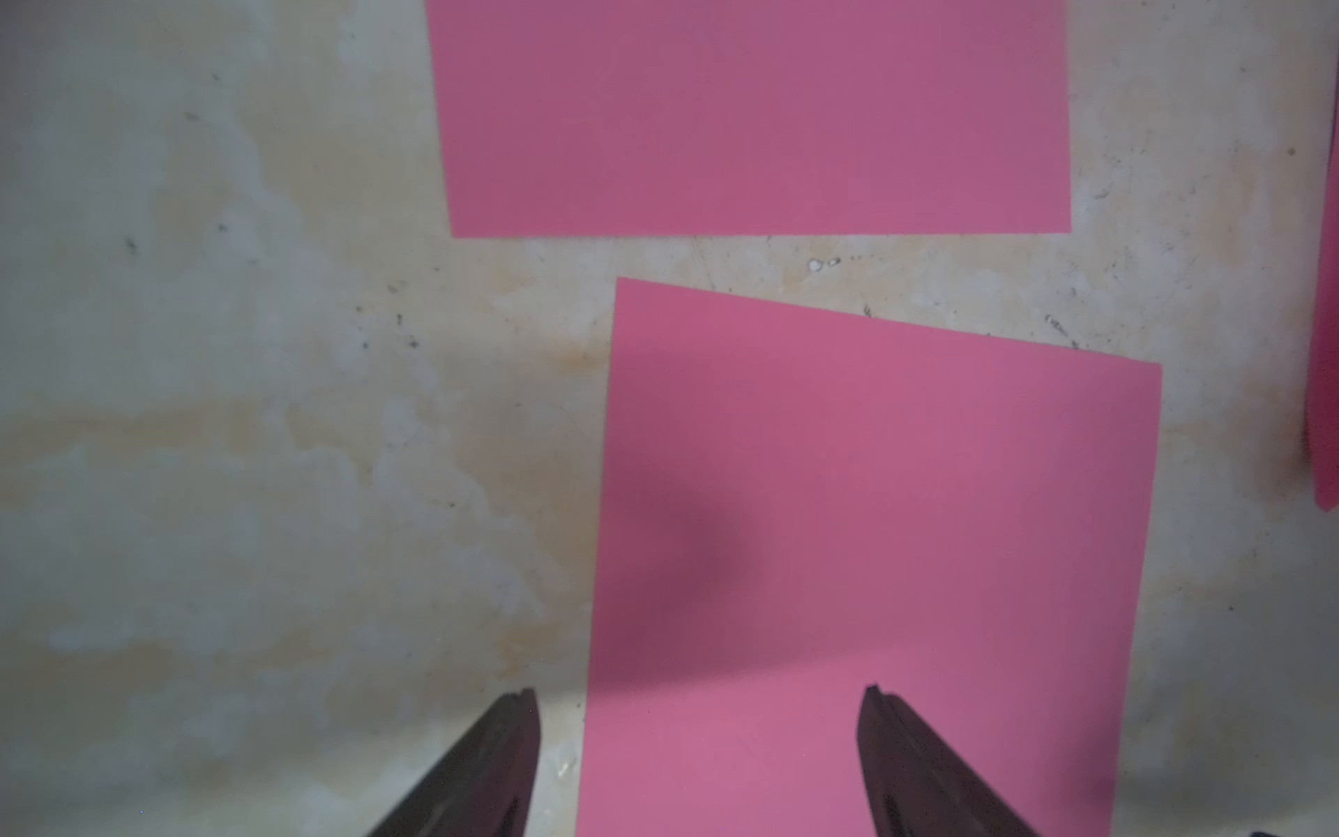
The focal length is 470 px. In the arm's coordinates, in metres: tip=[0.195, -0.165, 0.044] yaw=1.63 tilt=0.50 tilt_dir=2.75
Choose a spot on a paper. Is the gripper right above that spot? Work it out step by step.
Paper: at (876, 501)
Where the gripper would land: (652, 631)
Offset right in the image ≈ 0.068 m
Offset up in the image ≈ 0.031 m
Image right, in the arm's axes = (cos(yaw), sin(yaw)) = (cos(1.63), sin(1.63)) = (-0.059, 0.998)
Image up, in the arm's axes = (-sin(yaw), cos(yaw)) = (-0.998, -0.059)
Move = offset right · image right + offset up · image up = 0.068 · (-0.059, 0.998) + 0.031 · (-0.998, -0.059) = (-0.035, 0.066) m
New position = tip + move = (0.195, -0.165) + (-0.035, 0.066) = (0.160, -0.099) m
Length of the move = √((-0.035)² + 0.066²) = 0.075 m
Lined up (within 0.02 m)? 0.075 ≥ 0.02, so no
